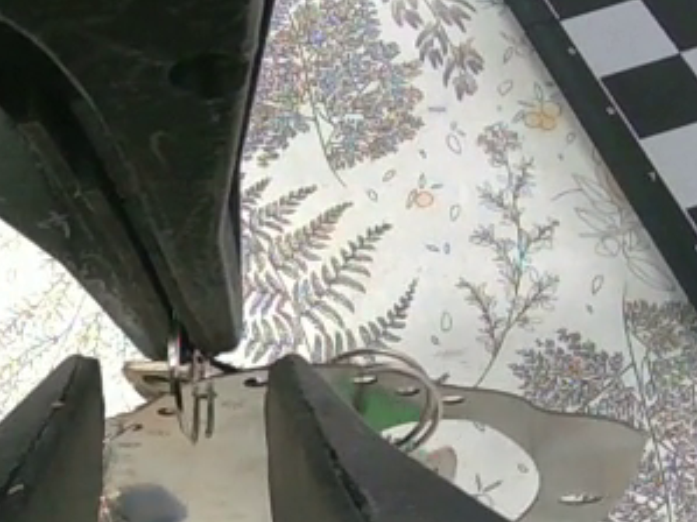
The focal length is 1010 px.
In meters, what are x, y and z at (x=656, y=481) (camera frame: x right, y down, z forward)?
(0.103, 0.075, 0.366)

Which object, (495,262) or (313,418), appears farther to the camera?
(495,262)

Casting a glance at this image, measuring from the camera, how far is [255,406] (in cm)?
17.2

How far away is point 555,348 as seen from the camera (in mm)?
394

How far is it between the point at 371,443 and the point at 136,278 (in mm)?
45

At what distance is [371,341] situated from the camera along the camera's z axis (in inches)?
15.70

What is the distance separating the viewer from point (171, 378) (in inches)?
6.36

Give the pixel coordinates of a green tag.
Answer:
(390,411)

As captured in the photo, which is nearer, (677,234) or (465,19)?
(677,234)

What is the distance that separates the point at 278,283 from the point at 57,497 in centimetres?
31.9

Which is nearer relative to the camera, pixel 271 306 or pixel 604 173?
pixel 271 306

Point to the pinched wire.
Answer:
(189, 385)

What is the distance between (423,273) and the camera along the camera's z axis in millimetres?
414

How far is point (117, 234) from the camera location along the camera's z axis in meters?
0.125

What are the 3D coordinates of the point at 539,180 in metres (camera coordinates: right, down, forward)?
(0.077, -0.034, 0.436)

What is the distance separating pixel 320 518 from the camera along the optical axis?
0.087m

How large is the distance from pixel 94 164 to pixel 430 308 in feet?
0.982

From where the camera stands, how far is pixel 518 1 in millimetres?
468

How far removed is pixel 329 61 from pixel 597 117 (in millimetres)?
125
